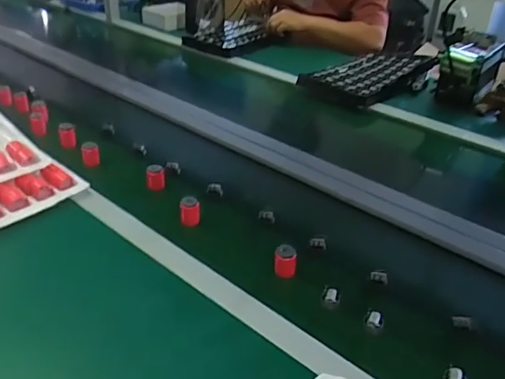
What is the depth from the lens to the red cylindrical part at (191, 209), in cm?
85.1
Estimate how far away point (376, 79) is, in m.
1.417
